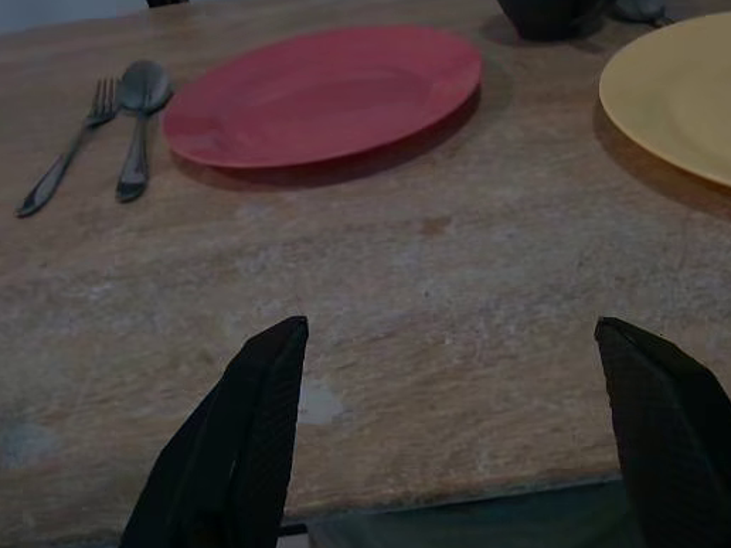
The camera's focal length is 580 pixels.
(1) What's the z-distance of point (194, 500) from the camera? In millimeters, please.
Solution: 67 mm, roughly.
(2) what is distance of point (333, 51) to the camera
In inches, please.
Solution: Around 17.2 in.
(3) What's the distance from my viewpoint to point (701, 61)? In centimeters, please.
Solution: It's roughly 32.6 cm from the lens.
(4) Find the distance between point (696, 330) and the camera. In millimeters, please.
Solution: I'd estimate 191 mm.
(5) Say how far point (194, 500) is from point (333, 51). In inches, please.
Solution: About 16.4 in.
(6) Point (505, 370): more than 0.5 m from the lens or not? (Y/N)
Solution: N
